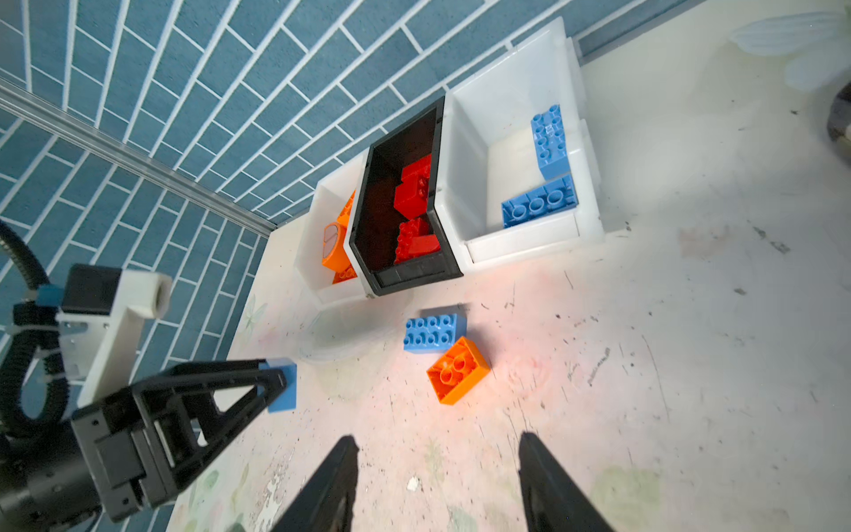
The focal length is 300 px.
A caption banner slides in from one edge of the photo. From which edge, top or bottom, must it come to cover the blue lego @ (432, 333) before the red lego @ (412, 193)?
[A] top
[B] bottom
[B] bottom
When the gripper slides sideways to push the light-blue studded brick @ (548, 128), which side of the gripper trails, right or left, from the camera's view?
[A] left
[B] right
[A] left
